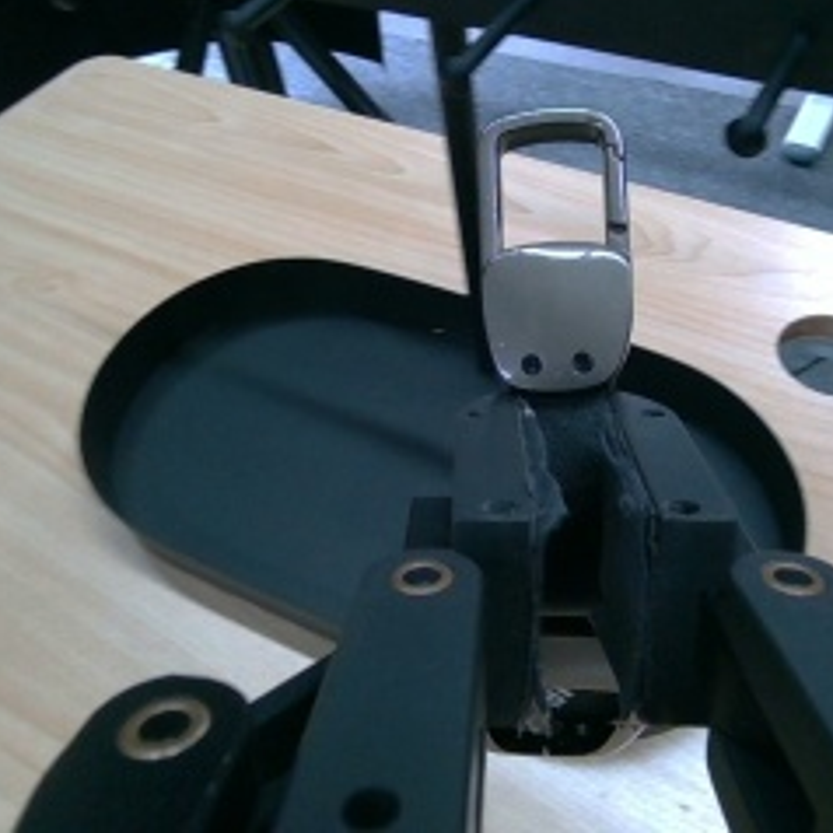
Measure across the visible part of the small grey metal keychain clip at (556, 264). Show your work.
True size ~ 4.2 cm
Opposite edges: (556, 110), (556, 390)
Apparent size = 390 - 110 = 280 px
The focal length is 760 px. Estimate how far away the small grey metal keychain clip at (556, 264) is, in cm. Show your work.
Distance from the camera = focal length * true size / apparent size = 760 * 4.2 / 280 = 11.4 cm
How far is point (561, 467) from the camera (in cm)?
10.1
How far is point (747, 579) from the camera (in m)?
0.071
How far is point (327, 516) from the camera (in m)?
0.312
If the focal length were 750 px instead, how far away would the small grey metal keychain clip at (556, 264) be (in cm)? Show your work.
Distance from the camera = focal length * true size / apparent size = 750 * 4.2 / 280 = 11.2 cm
